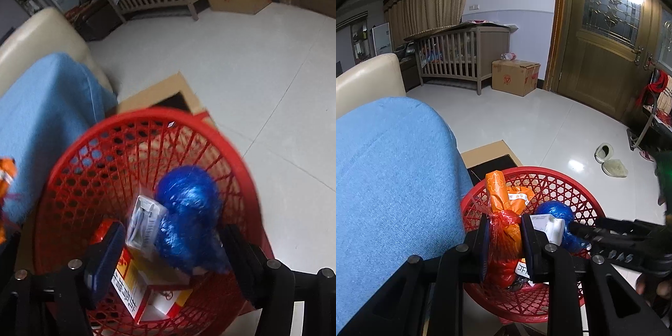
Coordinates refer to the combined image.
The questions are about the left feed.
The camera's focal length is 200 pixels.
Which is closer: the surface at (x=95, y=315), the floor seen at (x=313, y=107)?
It's the surface at (x=95, y=315).
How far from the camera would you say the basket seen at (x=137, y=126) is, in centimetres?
Roughly 20.6 centimetres.
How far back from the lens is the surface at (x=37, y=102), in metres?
0.236 metres, roughly.
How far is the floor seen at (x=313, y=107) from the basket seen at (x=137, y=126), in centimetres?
85.7 centimetres or so.
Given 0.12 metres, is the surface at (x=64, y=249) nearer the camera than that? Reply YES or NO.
NO
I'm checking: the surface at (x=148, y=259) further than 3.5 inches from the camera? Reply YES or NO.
YES
